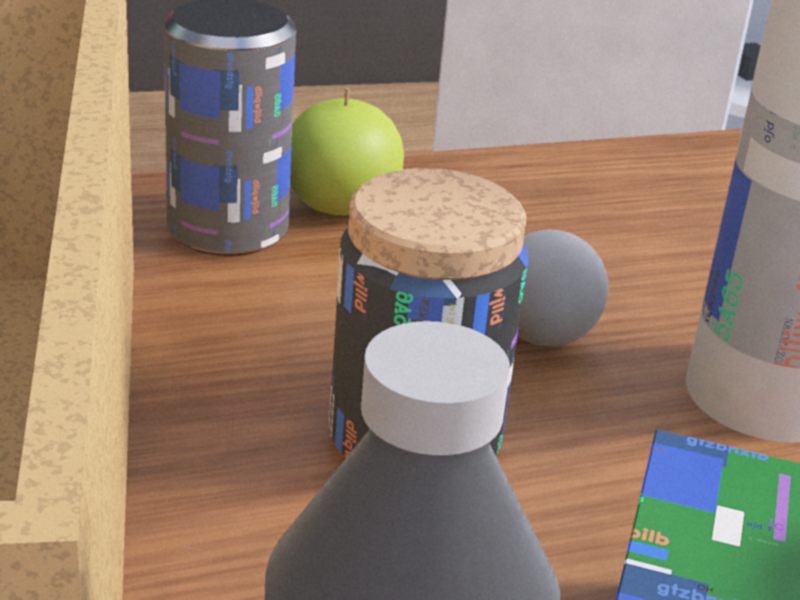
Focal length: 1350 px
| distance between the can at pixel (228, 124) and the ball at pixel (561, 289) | 0.186m |
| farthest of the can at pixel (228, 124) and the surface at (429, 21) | the surface at (429, 21) |
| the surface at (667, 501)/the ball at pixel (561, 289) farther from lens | the ball at pixel (561, 289) |
